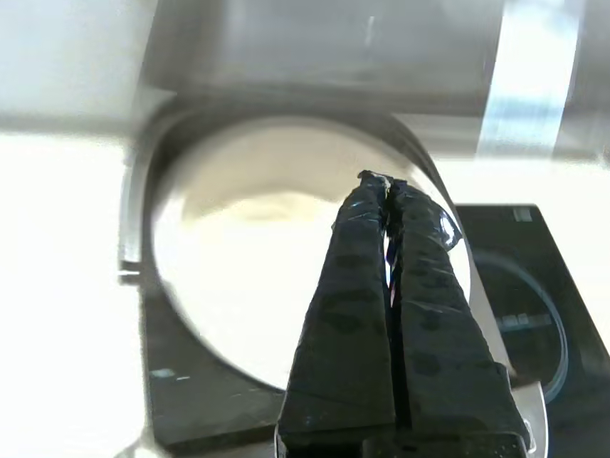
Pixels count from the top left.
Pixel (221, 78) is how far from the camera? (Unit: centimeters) I'd say 47 cm.
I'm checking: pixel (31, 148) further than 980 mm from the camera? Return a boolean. false
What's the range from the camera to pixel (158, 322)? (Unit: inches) I'd estimate 11 in.
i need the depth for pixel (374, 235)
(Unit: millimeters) The camera is 103 mm from pixel (374, 235).
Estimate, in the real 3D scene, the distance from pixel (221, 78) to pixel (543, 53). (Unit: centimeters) Somewhere around 36 cm.
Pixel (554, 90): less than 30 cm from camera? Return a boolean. false
